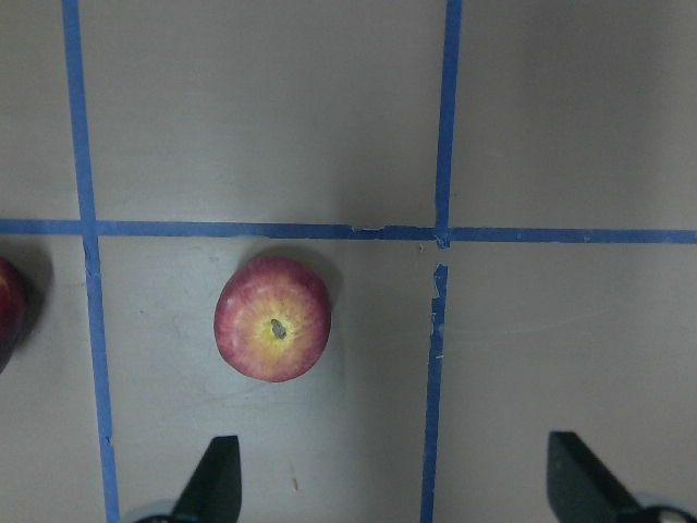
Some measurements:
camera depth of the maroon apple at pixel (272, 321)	29.8 centimeters.
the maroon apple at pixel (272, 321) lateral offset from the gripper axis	6.0 centimeters to the left.
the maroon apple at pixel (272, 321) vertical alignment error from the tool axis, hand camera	0.7 centimeters up.
